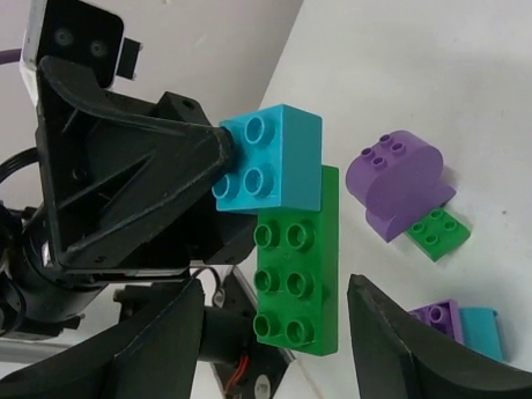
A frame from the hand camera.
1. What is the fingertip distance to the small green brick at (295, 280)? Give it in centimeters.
Measured at the fingertips, my distance to the small green brick at (295, 280) is 1.0 centimeters.
